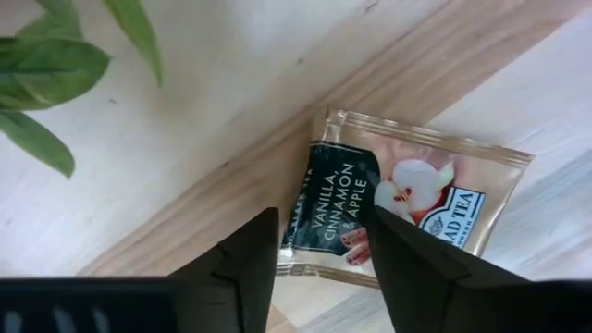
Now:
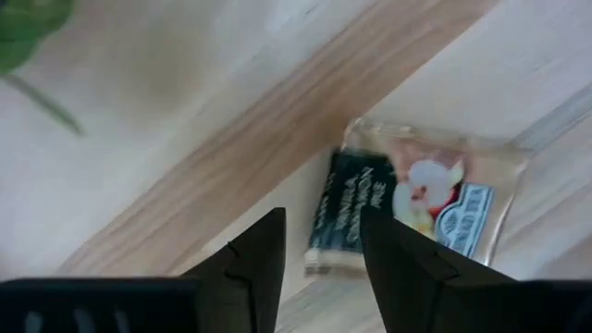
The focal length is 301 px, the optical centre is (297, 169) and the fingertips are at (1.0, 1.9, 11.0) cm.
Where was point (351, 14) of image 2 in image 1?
[421, 10]
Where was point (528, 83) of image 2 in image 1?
out of view
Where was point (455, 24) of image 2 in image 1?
[537, 29]
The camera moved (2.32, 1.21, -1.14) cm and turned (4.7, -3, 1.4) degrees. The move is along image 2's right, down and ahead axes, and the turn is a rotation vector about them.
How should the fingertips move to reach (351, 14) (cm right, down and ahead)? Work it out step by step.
In image 1: (421, 10)
Lens distortion: small
Without the rotation = (421, 10) rotated by (-4.7, 3, -1.4) degrees = (431, 34)
Parallax in x = 431 − 351 = 80 px
Pixels from centre = 431 − 297 = 134 px
Depth = (focal length × move right − pixels from centre × move ahead) / parallax = (301 × 2.32 − 134 × (-1.14)) / 80 = (698.32 − (-152.76)) / 80 = 851.08 / 80 = 10.6 cm
Right of the camera = (x − centre x) × depth / focal length = (351 − 297) × 10.6 / 301 = 1.9 cm
Down from the camera = (y − centre y) × depth / focal length = (14 − 169) × 10.6 / 301 = -5.5 cm
Offset = (right, down, depth) − fingertips = (1.9, -5.5, 10.6) − (1.0, 1.9, 11.0) = (0.9, -7.4, -0.4) cm
If I closed now, would that point be between the fingertips? no
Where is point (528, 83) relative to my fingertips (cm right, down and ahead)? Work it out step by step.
In image 1: out of view, so can't triangulate
Depth by eye ≈ 10.4 cm
Right of the camera = (x − centre x) × depth / focal length = (528 − 297) × 10.4 / 301 = 8.0 cm
Down from the camera = (y − centre y) × depth / focal length = (83 − 169) × 10.4 / 301 = -3.0 cm
Offset = (right, down, depth) − fingertips = (8.0, -3.0, 10.4) − (1.0, 1.9, 11.0) = (7.0, -4.9, -0.6) cm
If I closed now, would that point be between the fingertips? no
